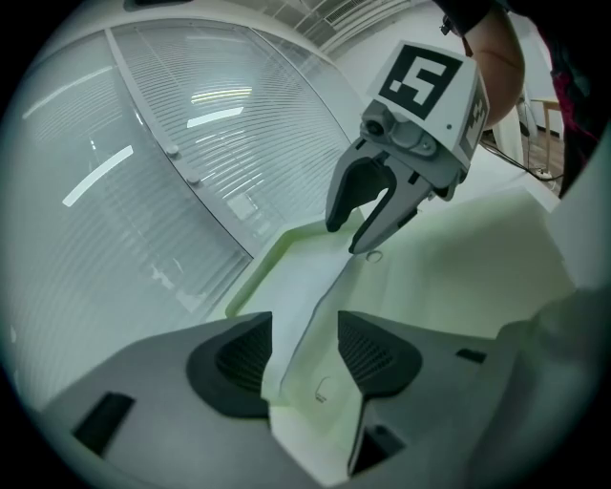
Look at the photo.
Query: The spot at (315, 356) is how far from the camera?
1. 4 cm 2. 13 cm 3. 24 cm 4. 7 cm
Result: 2. 13 cm
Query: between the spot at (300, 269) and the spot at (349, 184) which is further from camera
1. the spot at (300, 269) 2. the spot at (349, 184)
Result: 1. the spot at (300, 269)
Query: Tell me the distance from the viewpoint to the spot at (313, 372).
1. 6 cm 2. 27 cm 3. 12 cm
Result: 3. 12 cm
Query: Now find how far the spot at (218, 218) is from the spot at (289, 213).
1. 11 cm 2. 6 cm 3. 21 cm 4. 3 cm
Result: 3. 21 cm
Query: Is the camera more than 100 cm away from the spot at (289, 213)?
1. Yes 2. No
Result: 2. No
